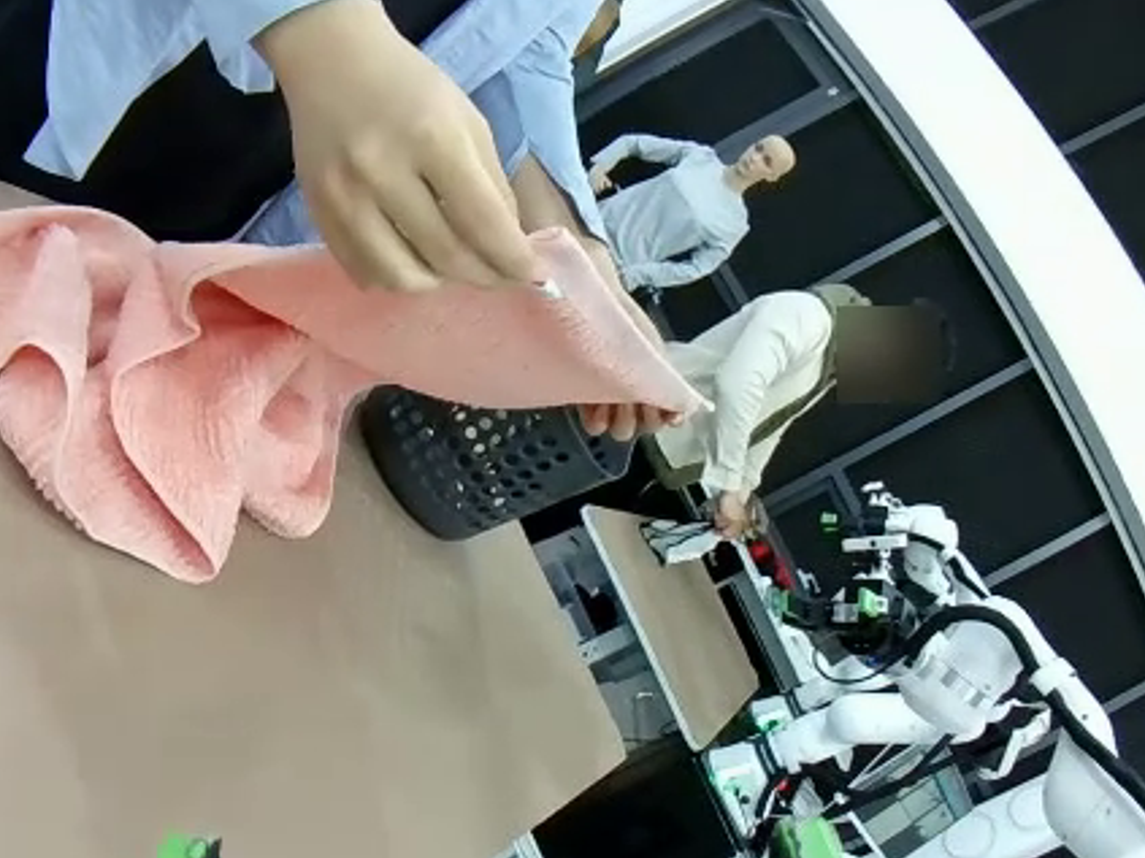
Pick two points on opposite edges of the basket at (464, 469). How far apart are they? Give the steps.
Actual size: about 22.7 cm
Edges: (374, 458), (603, 484)
Apparent size = sqrt((603 - 374)^2 + (484 - 458)^2) = 230 px
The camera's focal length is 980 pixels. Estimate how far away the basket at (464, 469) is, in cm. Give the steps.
Depth = focal length * actual size / apparent size = 980 * 22.7 / 230 = 96.7 cm
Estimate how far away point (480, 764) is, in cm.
86.8
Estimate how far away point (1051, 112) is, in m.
4.02
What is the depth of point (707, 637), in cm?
265.7
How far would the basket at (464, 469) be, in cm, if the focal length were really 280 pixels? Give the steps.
Depth = focal length * actual size / apparent size = 280 * 22.7 / 230 = 27.6 cm
